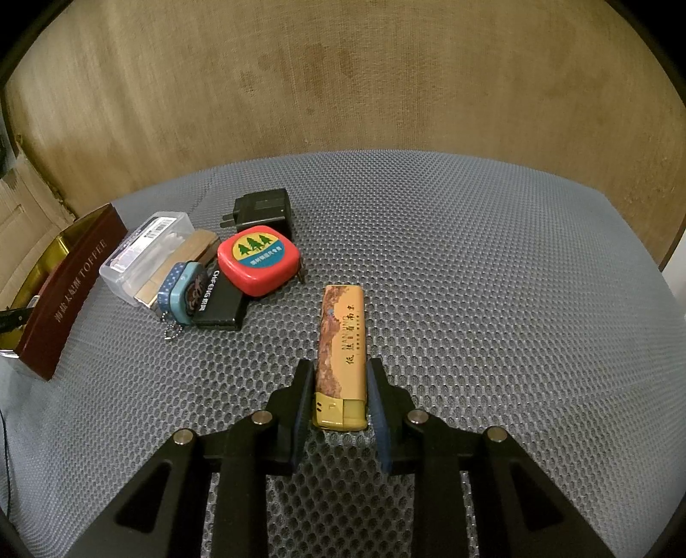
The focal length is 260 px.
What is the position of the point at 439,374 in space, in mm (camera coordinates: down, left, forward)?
(50, -57, 142)

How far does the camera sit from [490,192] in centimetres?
26.5

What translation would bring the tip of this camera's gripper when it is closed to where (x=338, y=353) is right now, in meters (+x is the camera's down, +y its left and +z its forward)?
(-0.004, 0.003, 0.002)

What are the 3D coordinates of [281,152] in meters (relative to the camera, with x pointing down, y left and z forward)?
(-0.204, 0.091, 0.344)

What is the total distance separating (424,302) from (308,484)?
13.8 cm

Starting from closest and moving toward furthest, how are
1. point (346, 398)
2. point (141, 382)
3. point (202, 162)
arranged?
point (346, 398) < point (141, 382) < point (202, 162)

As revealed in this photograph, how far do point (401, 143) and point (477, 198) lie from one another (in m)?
0.138

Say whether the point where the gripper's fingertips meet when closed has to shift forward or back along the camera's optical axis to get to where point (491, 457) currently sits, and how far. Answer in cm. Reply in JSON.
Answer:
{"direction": "back", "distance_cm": 7.5}

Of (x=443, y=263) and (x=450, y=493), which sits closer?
(x=450, y=493)

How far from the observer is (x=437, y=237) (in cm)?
21.8

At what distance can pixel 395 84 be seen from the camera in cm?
25.3

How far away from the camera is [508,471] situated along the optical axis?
4.7 cm

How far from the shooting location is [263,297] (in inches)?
7.43

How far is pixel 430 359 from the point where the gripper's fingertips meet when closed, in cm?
5.6

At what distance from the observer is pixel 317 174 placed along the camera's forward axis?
12.06 inches

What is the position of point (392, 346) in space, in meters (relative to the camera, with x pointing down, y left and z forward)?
(0.035, -0.030, 0.157)

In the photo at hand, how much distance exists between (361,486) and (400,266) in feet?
0.505

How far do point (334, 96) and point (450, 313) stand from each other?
30.3cm

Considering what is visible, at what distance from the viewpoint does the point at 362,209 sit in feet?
0.820

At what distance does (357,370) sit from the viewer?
0.125 metres

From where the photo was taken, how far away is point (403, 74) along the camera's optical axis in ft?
0.788

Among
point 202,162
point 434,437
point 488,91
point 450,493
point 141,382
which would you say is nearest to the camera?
point 450,493

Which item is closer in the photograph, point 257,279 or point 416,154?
point 257,279

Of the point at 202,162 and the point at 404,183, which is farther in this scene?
the point at 202,162

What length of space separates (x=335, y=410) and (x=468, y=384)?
0.082m

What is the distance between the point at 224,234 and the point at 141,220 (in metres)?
0.193

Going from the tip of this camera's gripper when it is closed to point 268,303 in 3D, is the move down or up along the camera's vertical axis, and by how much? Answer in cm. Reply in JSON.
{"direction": "up", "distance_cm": 2.7}
